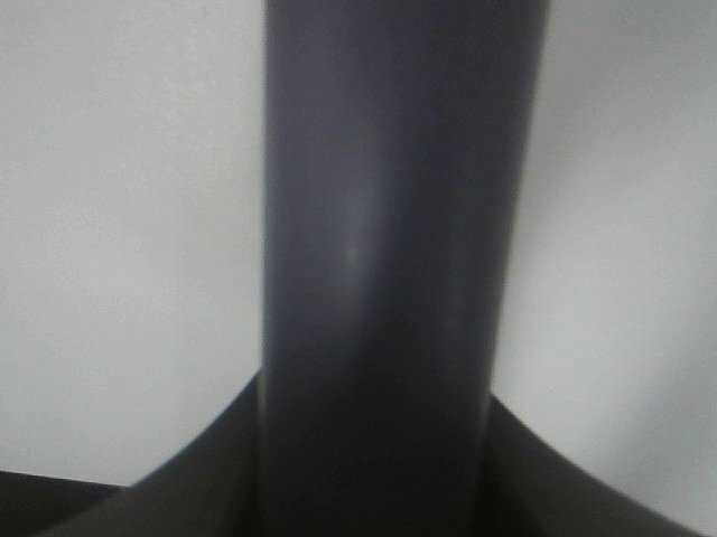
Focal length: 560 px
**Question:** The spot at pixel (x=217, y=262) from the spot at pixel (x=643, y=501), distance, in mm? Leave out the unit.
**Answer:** 227

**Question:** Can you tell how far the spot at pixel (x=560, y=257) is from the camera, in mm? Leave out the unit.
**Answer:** 200

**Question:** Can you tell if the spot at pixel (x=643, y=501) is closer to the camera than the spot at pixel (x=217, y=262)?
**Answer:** no

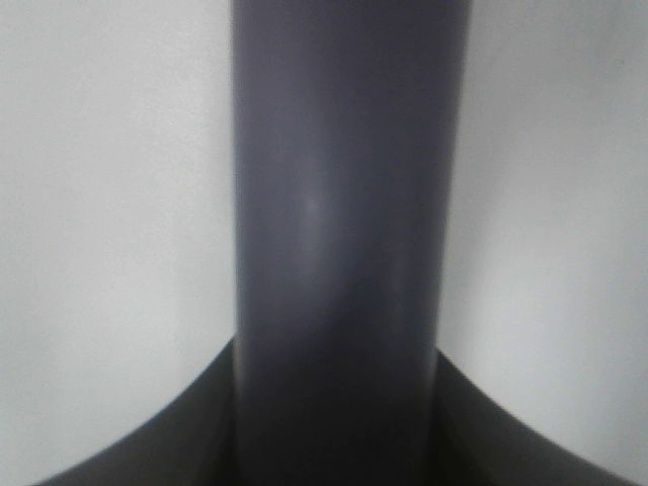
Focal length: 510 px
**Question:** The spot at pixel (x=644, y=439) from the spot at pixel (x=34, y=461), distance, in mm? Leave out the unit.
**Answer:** 266

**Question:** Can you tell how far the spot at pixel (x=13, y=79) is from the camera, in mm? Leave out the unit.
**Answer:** 162

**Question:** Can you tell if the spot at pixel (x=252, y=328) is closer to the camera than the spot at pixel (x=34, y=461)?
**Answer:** yes

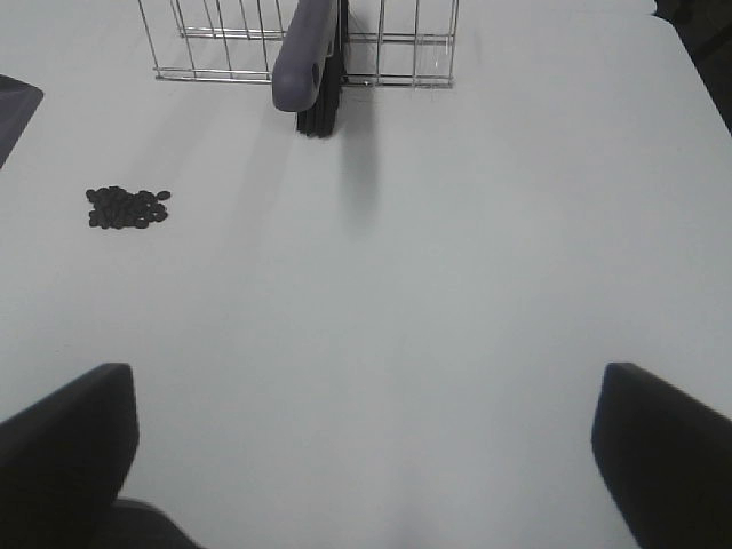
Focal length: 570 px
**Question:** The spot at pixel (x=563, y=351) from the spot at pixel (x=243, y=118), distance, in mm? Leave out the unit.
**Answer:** 354

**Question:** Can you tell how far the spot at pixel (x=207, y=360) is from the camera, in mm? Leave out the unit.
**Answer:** 383

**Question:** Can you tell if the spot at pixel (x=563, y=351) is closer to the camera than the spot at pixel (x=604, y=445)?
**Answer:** no

